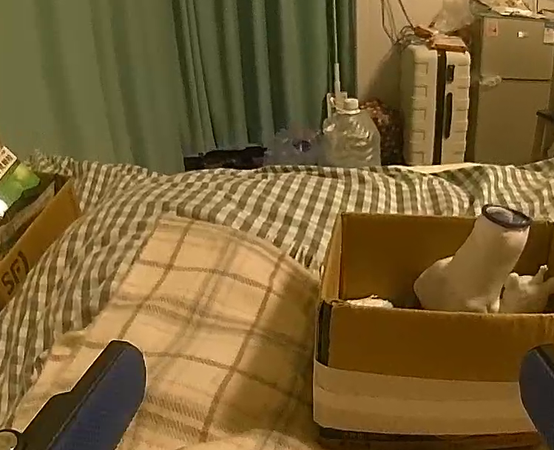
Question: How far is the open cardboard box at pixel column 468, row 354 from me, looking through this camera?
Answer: 0.231m

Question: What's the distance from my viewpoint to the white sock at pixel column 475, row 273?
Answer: 0.324m

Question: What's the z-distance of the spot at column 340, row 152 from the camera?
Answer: 1.801m

